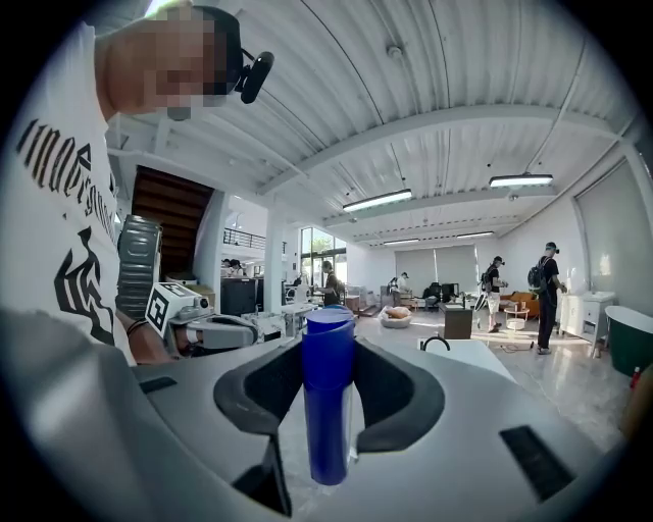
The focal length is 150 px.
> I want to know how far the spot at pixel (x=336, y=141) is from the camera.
Roughly 63.3 inches.
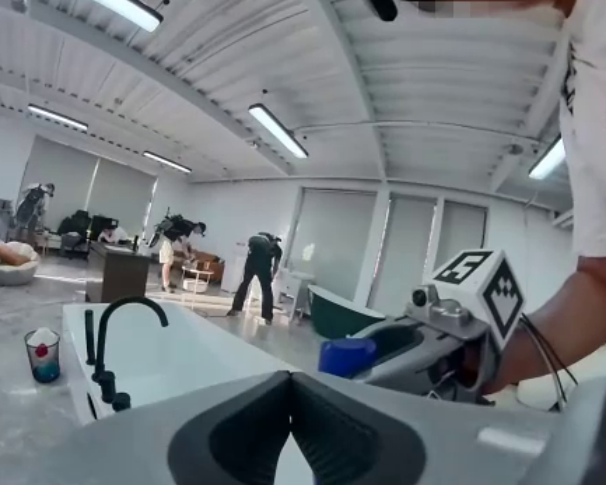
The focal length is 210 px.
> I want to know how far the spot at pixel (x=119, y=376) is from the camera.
Roughly 31.5 inches.
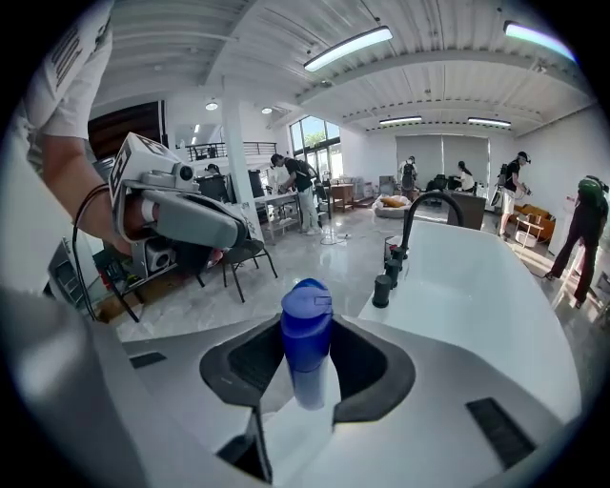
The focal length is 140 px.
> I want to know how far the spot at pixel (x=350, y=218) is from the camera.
Roughly 134.5 inches.
